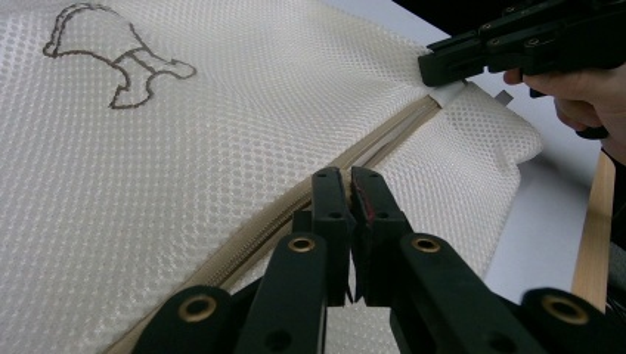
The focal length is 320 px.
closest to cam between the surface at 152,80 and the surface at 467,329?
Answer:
surface at 467,329
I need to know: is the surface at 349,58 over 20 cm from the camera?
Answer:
yep
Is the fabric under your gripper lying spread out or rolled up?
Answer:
The white mesh fabric is lying spread out.
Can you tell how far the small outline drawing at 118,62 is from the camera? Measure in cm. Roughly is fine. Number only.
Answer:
18
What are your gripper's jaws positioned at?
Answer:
The jaws are at the beige zipper on the white mesh fabric, though it's not clear whether they are gripping it.
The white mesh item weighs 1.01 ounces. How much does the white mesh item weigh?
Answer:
1.01 ounces
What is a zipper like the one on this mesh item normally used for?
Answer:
It is normally used to open and close an item such as a bag.
